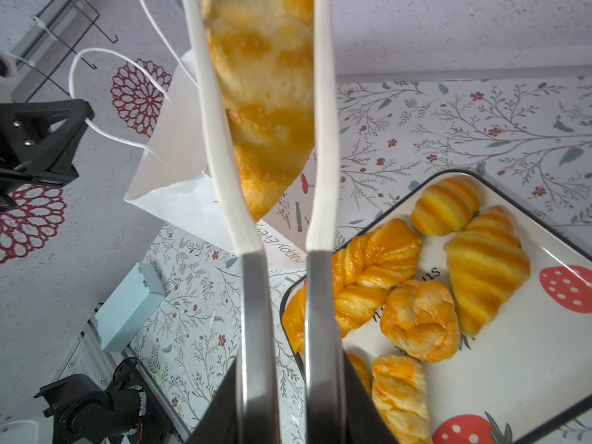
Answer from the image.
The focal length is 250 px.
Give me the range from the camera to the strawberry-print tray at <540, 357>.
~0.270 m
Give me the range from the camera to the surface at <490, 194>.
~0.339 m
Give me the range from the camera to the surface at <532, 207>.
~0.325 m
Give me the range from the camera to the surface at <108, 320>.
~0.545 m
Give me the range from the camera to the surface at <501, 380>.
~0.276 m
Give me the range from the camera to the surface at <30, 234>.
~0.519 m
